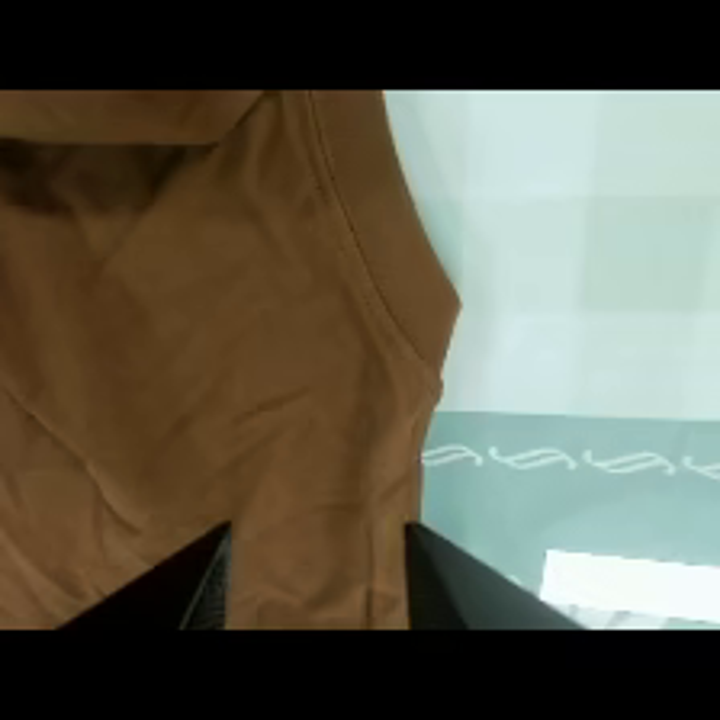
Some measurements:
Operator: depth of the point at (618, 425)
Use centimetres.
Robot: 28.9 centimetres
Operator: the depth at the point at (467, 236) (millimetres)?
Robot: 268 millimetres
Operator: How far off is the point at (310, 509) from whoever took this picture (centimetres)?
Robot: 32.0 centimetres
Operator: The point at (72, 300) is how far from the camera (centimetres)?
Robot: 30.4 centimetres
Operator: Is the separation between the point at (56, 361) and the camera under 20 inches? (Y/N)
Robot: Y
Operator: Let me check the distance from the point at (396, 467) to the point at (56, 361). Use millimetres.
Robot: 153 millimetres
